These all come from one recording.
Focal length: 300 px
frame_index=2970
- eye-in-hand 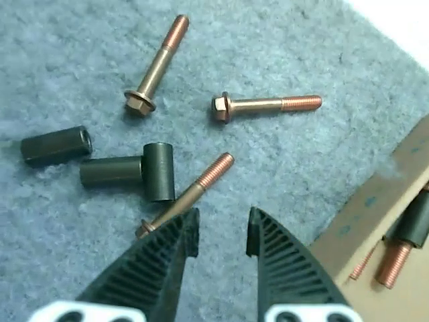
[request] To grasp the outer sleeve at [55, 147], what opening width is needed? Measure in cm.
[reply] 1.8
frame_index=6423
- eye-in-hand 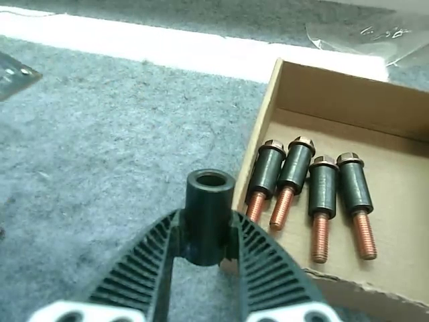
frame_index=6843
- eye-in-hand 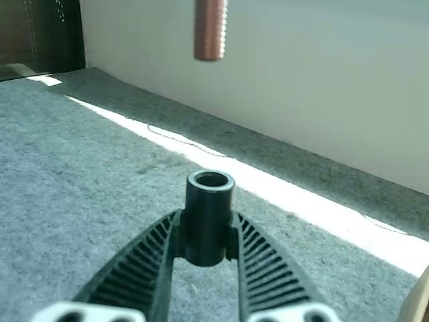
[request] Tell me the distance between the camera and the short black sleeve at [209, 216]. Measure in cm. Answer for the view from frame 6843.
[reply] 11.6
